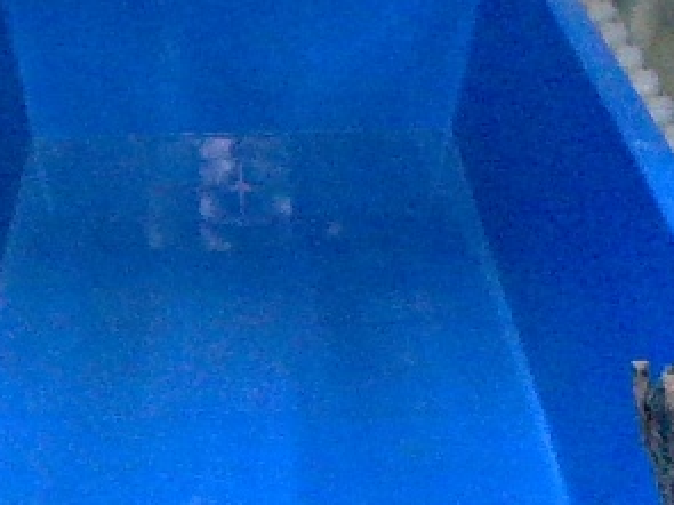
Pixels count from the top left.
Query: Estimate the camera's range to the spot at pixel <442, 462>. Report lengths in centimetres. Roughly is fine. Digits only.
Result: 49
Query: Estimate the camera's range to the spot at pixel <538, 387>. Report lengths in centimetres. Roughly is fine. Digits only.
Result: 53
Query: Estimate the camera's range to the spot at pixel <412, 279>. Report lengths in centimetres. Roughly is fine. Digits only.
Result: 59
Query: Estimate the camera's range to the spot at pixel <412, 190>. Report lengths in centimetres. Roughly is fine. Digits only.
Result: 66
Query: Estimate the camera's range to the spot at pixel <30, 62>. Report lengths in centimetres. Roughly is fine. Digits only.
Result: 63
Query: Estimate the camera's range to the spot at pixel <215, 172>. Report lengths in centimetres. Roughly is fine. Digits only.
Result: 66
